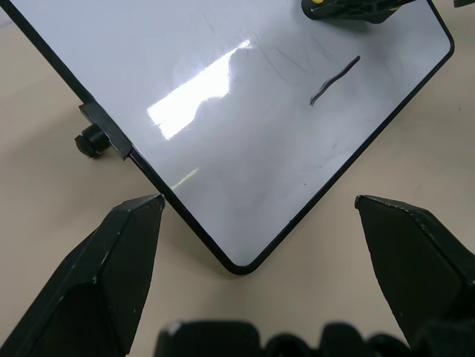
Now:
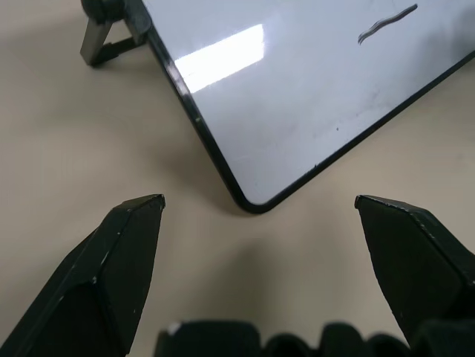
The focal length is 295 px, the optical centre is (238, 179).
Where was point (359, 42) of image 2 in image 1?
[311, 104]
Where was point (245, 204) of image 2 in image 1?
[232, 268]
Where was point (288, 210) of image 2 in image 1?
[271, 265]
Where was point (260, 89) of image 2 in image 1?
[230, 170]
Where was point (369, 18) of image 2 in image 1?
[316, 82]
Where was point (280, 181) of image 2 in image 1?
[261, 242]
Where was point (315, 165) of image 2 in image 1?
[289, 220]
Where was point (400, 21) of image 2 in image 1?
[345, 76]
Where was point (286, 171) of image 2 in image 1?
[264, 232]
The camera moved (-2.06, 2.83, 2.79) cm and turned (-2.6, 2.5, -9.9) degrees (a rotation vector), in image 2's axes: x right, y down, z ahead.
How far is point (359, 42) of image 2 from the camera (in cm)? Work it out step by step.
In image 1: (311, 104)
Lens distortion: small
Corrected for the turn = (311, 104) rotated by (2.6, -2.5, 9.9) degrees = (311, 103)
Disparity in y = 103 − 42 = 61 px
Pixels from centre = 103 − 179 = -76 px
Depth = (focal length × move down − pixels from centre × move ahead) ÷ disparity = (295 × 2.83 − (-76) × 2.79) ÷ 61 = (834.85 − (-212.04)) ÷ 61 = 1046.89 ÷ 61 = 17.2 cm
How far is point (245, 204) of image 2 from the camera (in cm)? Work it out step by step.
In image 1: (232, 268)
Lens distortion: small
Corrected for the turn = (232, 268) rotated by (2.6, -2.5, 9.9) degrees = (205, 250)
Disparity in y = 250 − 204 = 46 px
Pixels from centre = 250 − 179 = 71 px
Depth = (focal length × move down − pixels from centre × move ahead) ÷ disparity = (295 × 2.83 − 71 × 2.79) ÷ 46 = (834.85 − 198.09) ÷ 46 = 636.76 ÷ 46 = 13.8 cm
